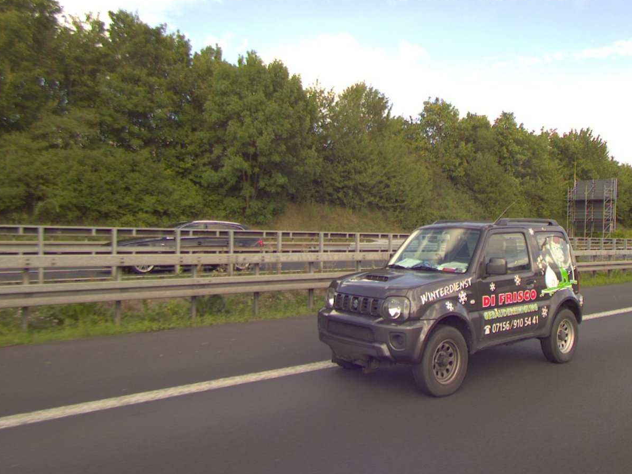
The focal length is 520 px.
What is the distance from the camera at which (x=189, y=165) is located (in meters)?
32.6

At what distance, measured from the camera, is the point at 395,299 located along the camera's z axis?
213 inches

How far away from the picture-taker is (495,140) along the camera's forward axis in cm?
5266

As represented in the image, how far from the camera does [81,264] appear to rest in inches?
342

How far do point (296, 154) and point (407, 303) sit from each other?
93.2ft

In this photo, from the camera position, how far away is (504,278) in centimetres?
551

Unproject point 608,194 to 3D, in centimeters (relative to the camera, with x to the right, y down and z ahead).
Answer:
(3155, -443, 5373)

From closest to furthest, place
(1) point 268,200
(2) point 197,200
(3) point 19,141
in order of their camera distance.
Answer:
(3) point 19,141 < (2) point 197,200 < (1) point 268,200

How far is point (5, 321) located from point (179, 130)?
2554 centimetres

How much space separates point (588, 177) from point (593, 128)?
6.23 m

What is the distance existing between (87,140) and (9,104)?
5.94 metres

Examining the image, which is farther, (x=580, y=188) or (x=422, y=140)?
(x=580, y=188)

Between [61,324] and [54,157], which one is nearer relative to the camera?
[61,324]

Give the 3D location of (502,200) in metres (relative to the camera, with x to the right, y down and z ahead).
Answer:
(17.92, -3.35, 48.71)

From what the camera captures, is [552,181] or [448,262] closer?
[448,262]

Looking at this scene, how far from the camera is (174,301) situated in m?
11.2

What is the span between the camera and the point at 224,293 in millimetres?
10543

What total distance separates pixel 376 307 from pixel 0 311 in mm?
7403

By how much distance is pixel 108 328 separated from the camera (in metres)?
8.44

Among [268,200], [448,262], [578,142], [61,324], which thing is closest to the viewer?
[448,262]

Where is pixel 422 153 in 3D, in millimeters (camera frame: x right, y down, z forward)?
(10022, -7537, 48125)

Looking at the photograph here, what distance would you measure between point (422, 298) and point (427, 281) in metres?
0.20

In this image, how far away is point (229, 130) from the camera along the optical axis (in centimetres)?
3164
